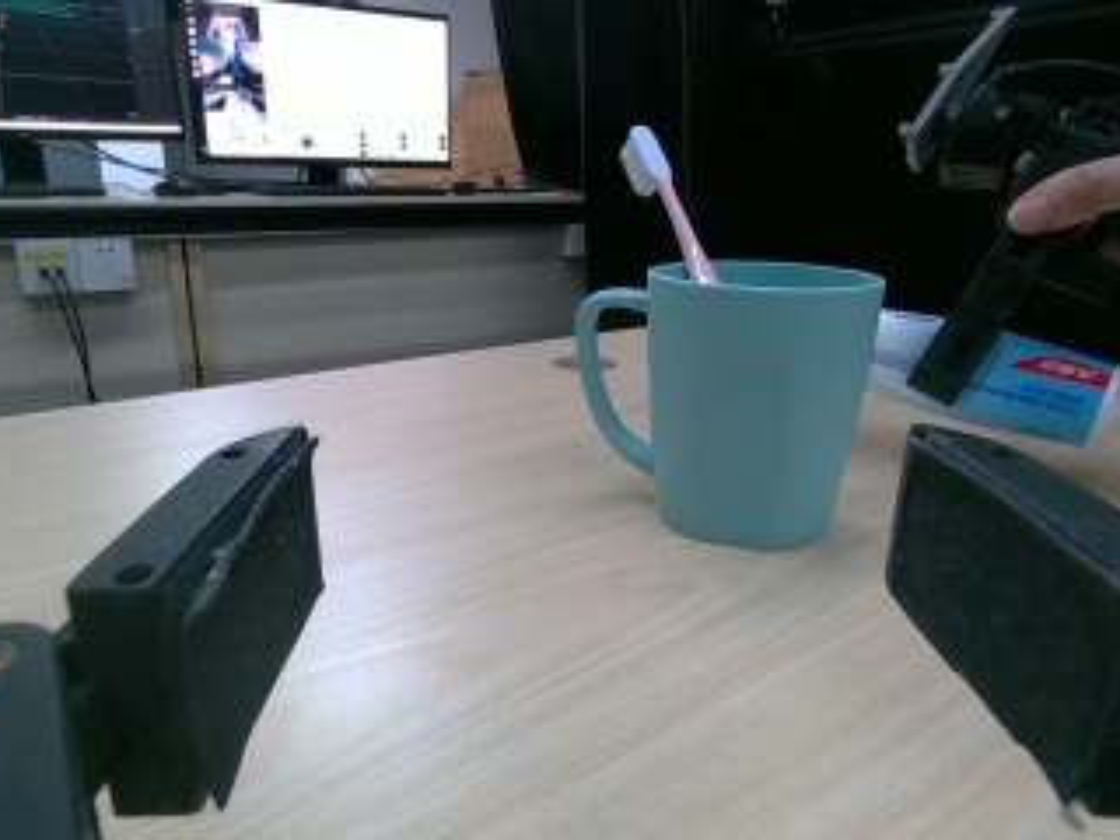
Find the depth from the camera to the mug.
approx. 26.8 centimeters
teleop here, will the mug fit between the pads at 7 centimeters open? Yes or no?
no
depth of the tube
approx. 32.9 centimeters
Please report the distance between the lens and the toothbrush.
approx. 33.1 centimeters
